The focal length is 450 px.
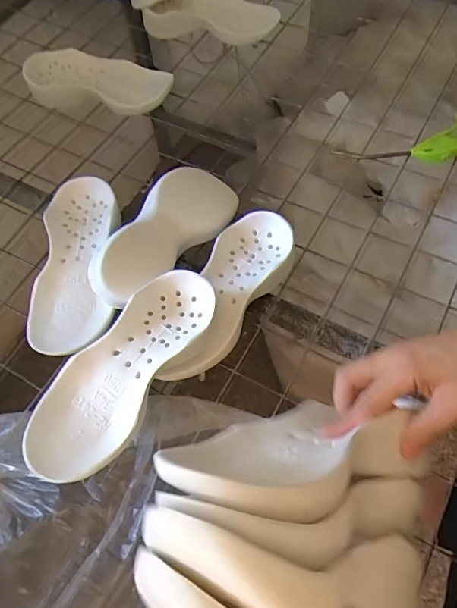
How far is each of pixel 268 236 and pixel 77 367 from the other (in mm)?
282

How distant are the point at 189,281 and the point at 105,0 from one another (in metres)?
0.76

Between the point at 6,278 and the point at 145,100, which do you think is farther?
the point at 145,100

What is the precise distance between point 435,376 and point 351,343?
0.24 meters

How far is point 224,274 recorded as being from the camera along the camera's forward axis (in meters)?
0.57

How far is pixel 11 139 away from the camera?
73.9 centimetres

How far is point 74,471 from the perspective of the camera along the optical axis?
1.434 feet

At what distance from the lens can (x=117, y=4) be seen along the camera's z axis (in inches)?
36.36

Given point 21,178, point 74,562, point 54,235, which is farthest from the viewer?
point 21,178

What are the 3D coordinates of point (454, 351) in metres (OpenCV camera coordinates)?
(0.161, 0.034, 0.317)

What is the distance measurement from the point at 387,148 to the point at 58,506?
0.84 meters

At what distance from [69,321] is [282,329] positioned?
0.887ft

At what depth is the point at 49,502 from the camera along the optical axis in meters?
0.46

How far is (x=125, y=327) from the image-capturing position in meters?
0.50

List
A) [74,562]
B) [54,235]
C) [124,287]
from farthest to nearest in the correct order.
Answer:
[54,235] → [124,287] → [74,562]

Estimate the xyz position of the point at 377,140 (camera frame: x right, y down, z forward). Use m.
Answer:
(0.295, -0.324, 0.883)

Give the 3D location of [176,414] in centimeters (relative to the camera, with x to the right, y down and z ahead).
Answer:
(-6.0, 12.7, 51.1)

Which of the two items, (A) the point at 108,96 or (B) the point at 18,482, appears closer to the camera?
(B) the point at 18,482

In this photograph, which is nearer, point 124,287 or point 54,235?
point 124,287

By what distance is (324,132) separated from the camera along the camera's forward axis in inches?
36.68

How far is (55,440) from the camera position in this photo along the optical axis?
0.45 m

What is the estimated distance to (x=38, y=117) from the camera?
81.8cm

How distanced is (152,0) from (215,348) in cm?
67.0
